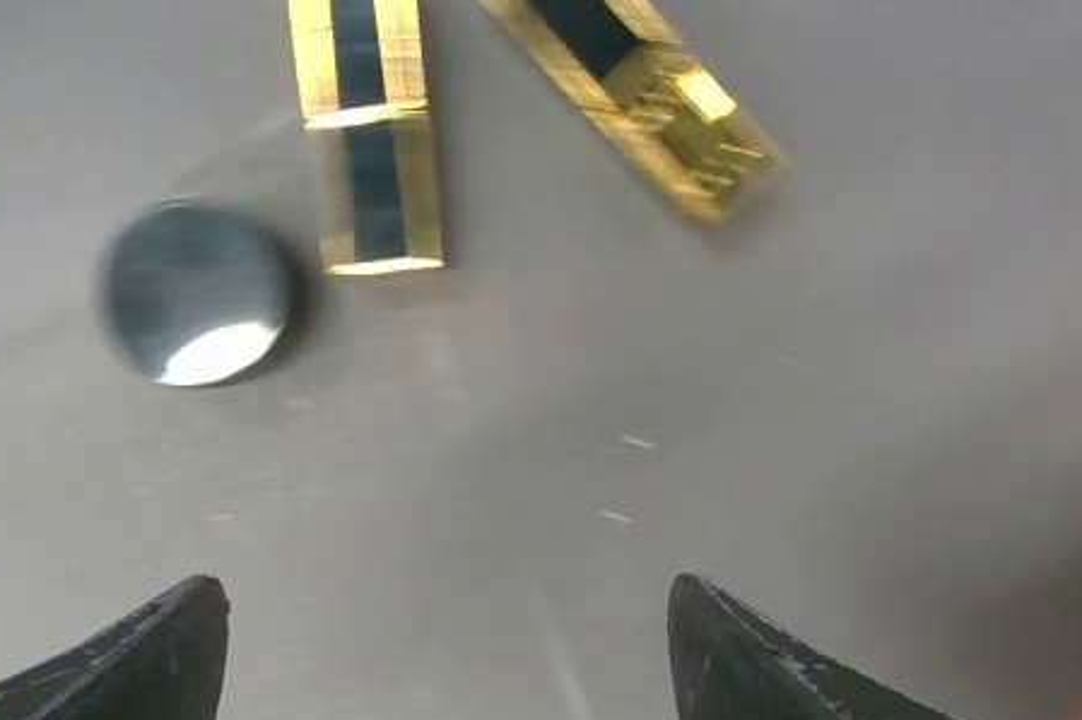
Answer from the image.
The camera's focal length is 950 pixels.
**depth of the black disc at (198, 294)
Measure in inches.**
approx. 8.8 in

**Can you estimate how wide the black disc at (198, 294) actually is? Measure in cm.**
approx. 4.4 cm

